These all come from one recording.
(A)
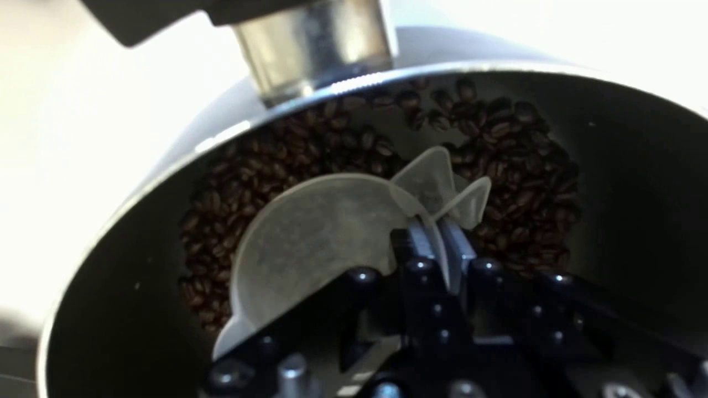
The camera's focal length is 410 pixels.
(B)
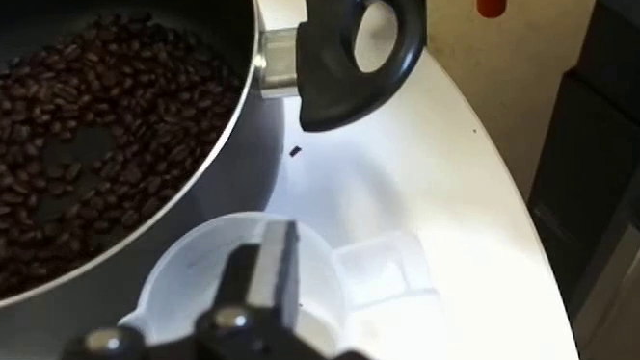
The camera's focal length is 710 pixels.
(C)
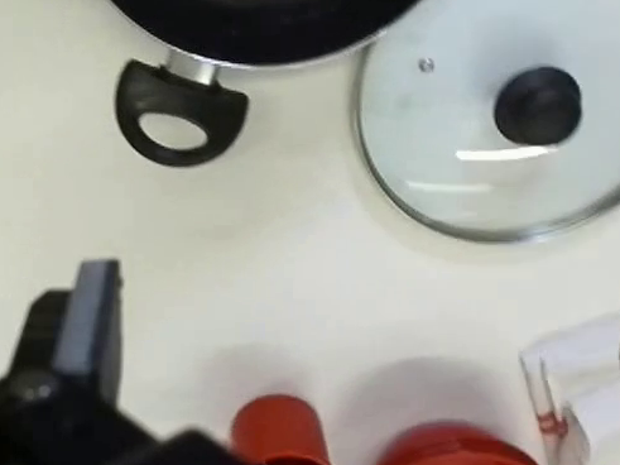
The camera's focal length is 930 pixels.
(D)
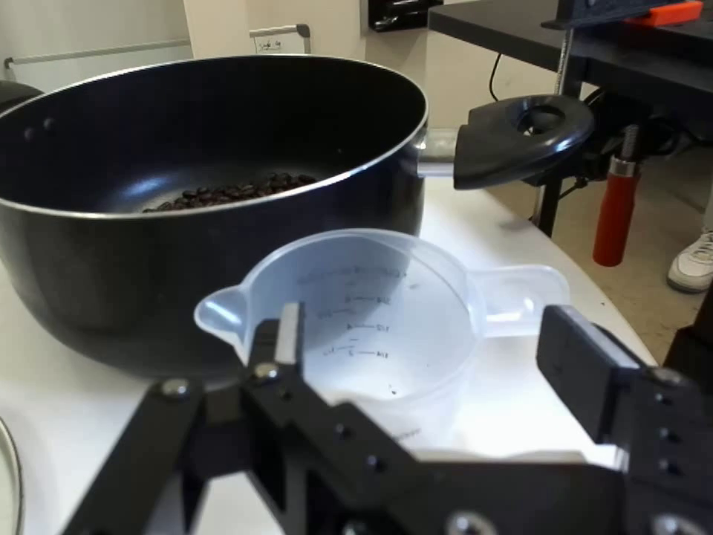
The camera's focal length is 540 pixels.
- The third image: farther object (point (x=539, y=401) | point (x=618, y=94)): point (x=539, y=401)
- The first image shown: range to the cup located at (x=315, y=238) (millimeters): 207
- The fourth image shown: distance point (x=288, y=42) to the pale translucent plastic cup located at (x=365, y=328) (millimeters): 1643
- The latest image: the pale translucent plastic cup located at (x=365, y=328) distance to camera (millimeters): 217
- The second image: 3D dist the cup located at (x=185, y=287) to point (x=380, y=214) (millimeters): 126
